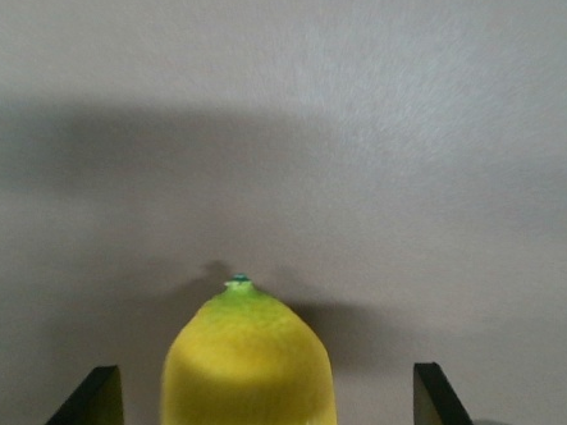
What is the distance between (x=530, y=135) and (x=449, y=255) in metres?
0.056

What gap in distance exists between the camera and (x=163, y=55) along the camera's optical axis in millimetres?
176

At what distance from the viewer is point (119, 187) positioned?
7.27 inches

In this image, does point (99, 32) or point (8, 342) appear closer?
point (99, 32)

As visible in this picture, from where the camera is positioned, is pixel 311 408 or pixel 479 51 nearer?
pixel 311 408

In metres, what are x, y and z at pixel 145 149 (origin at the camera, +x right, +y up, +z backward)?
(-0.051, 0.023, -0.182)

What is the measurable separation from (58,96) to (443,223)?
0.151 metres

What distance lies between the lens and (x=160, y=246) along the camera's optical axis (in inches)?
7.46

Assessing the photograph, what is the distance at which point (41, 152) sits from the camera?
0.181 m

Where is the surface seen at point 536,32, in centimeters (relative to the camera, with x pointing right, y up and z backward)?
(9.5, 6.7, -17.8)

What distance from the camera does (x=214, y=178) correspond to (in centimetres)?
18.5

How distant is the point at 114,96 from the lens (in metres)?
0.178

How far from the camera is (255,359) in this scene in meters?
0.149

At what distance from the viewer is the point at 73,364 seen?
7.77 inches

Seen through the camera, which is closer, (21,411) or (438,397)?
(438,397)

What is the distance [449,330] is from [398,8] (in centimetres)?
12.7

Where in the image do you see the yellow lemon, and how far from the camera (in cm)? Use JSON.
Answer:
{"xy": [251, 393], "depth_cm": 14.3}

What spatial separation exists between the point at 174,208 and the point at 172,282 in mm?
29
